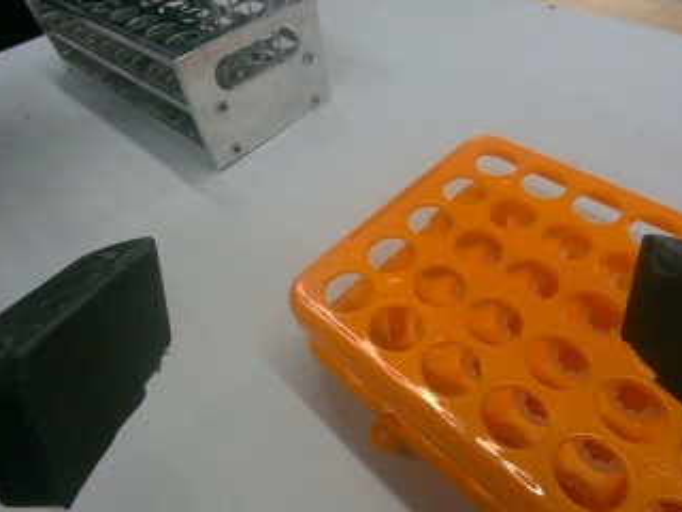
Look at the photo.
> How far away does the spot at pixel (646, 346) sit from the point where this was shot? Use a full sentence.
In this image, the depth of the spot at pixel (646, 346) is roughly 0.074 meters.
> So how much further back is the spot at pixel (86, 126) than the spot at pixel (469, 419), then? Use a full sentence.
Seen from the camera, the spot at pixel (86, 126) lies further off than the spot at pixel (469, 419) by about 0.230 meters.
> Is it the spot at pixel (663, 468) or the spot at pixel (86, 73) that's farther from the camera? Use a full sentence.
Between the spot at pixel (86, 73) and the spot at pixel (663, 468), the one that lies farther from the camera is the spot at pixel (86, 73).
> Say which is more distant from the camera: the spot at pixel (333, 374) or the spot at pixel (437, 77). Use a full sentence.
Between the spot at pixel (333, 374) and the spot at pixel (437, 77), the greater distance from the camera belongs to the spot at pixel (437, 77).
